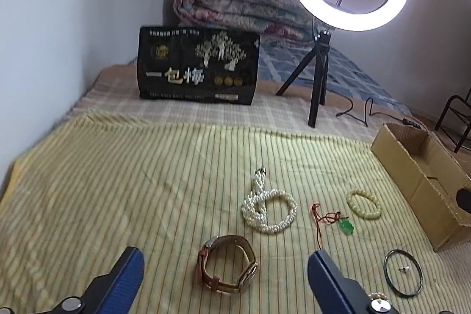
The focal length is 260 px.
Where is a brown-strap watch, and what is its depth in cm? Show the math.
Position in the image: (209, 280)
Opposite edges: (197, 264), (257, 264)
Apparent size = 257 − 197 = 60 px
Real size ≈ 5.7 cm
Distance = focal length × real size ÷ apparent size = 260 × 5.7 ÷ 60 = 24.7 cm
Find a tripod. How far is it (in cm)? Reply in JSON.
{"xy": [322, 41], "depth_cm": 45.1}
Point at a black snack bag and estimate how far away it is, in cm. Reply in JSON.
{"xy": [197, 64], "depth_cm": 46.6}
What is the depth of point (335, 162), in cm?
40.8
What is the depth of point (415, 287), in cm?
24.3
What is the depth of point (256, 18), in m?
1.037
